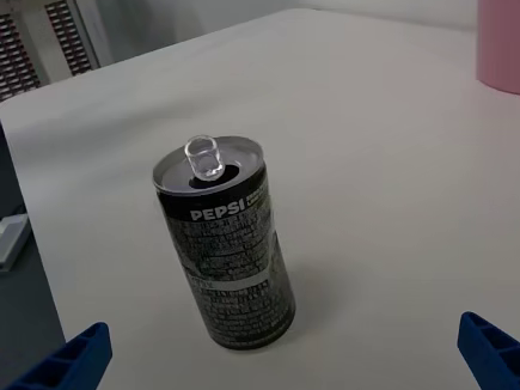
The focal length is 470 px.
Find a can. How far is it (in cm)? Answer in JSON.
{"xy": [227, 244], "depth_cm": 20.8}
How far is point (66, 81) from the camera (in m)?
0.810
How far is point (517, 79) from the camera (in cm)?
45.5
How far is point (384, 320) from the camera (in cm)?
25.2
